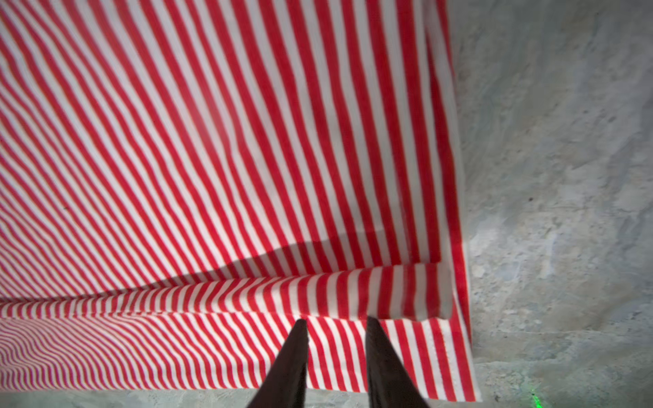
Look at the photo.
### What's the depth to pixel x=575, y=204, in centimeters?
Roughly 9.7 centimeters.

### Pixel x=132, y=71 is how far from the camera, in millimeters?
About 99 millimeters.

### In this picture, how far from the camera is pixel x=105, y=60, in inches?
I'd estimate 3.9 inches.

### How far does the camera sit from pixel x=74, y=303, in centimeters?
16.5 centimeters from the camera.

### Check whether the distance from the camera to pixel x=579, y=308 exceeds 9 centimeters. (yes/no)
yes

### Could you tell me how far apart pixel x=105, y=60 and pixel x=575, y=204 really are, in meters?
roughly 0.209 meters

